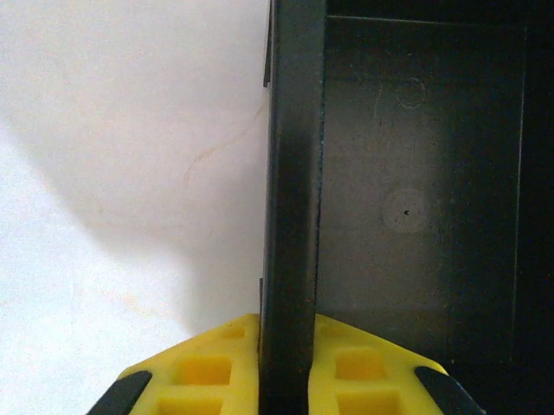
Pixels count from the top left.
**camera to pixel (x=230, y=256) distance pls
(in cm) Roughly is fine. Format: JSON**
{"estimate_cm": 14}

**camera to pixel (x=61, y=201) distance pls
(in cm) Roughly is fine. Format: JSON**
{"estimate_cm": 13}

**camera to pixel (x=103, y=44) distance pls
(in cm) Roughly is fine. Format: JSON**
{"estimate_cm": 13}

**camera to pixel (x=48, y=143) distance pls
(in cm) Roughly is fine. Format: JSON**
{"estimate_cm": 13}

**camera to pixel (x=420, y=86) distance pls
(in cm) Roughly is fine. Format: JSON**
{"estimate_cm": 14}

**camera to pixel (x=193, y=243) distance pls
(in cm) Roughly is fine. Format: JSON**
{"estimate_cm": 14}

